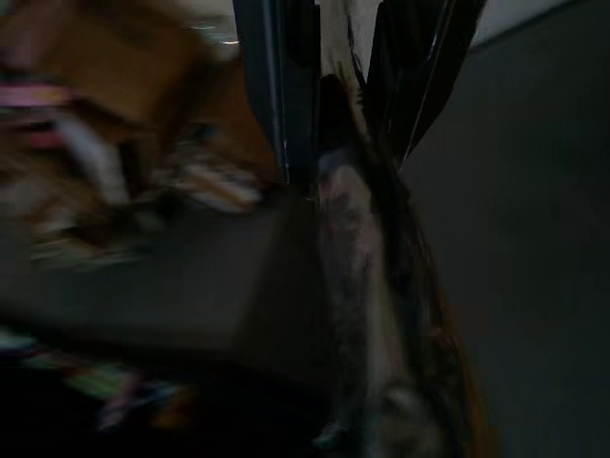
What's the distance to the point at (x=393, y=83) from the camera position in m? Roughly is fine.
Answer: 0.07 m.
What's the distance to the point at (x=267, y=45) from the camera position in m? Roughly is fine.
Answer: 0.06 m.
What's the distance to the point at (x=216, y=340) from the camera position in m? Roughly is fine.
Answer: 0.86 m.
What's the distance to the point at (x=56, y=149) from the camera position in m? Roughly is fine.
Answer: 0.98 m.
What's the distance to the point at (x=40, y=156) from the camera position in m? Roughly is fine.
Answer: 0.93 m.
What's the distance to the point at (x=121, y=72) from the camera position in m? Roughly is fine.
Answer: 0.88 m.
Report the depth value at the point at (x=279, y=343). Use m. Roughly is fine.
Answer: 0.88 m.
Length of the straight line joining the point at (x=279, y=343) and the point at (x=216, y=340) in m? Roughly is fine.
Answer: 0.14 m.
